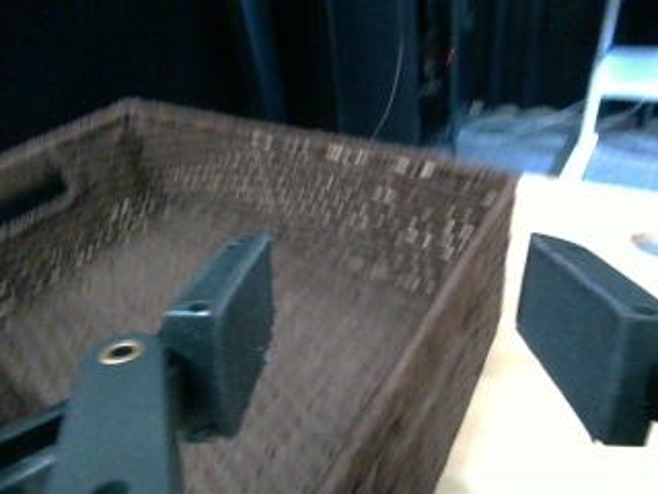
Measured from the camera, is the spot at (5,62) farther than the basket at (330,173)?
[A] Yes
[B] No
[A] Yes
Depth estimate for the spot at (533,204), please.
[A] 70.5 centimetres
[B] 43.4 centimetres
[B] 43.4 centimetres
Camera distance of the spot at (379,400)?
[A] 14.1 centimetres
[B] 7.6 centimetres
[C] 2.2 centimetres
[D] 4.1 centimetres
[A] 14.1 centimetres
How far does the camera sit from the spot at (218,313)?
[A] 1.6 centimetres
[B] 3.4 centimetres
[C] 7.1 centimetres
[C] 7.1 centimetres
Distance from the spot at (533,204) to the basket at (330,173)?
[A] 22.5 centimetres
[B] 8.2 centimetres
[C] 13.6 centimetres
[A] 22.5 centimetres
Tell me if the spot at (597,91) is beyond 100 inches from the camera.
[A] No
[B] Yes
[A] No
